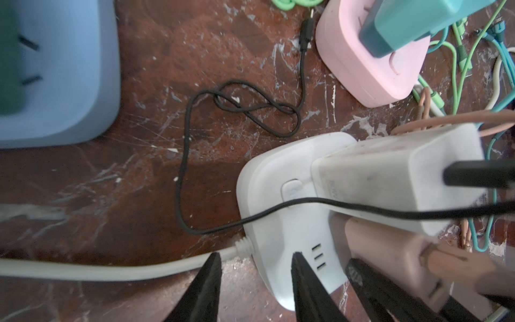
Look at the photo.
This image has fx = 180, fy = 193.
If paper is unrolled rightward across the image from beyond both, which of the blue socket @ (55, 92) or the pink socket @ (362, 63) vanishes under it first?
The blue socket.
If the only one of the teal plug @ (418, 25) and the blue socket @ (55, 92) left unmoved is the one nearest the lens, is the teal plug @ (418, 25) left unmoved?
No.
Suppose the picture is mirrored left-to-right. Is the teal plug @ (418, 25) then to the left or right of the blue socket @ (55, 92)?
Left.
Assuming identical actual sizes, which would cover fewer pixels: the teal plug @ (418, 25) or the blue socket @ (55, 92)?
The teal plug.
